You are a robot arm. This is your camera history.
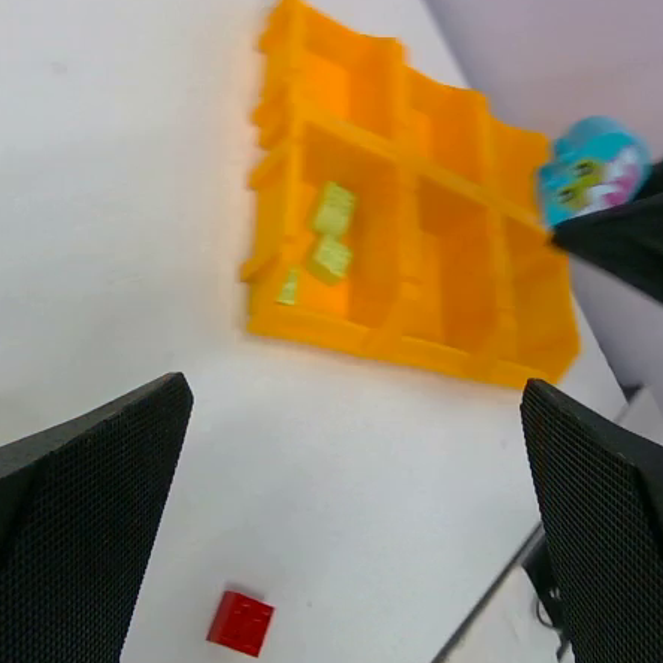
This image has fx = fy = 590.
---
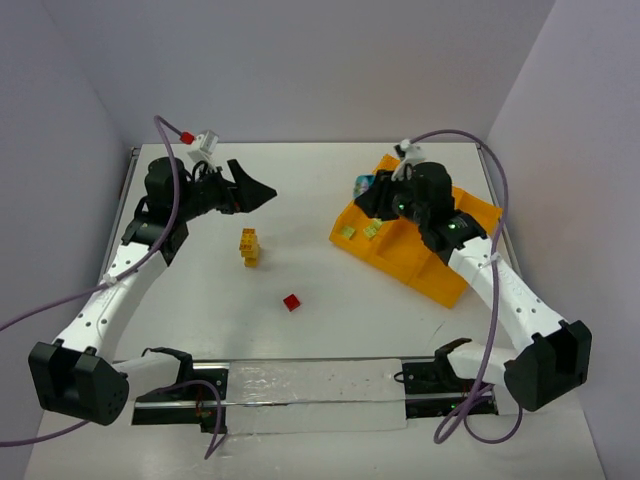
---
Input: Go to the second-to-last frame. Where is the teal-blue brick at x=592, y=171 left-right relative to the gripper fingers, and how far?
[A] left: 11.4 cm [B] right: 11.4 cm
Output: [B] right: 11.4 cm
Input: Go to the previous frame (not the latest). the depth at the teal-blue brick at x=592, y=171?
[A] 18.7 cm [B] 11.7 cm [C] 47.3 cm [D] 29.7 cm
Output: [D] 29.7 cm
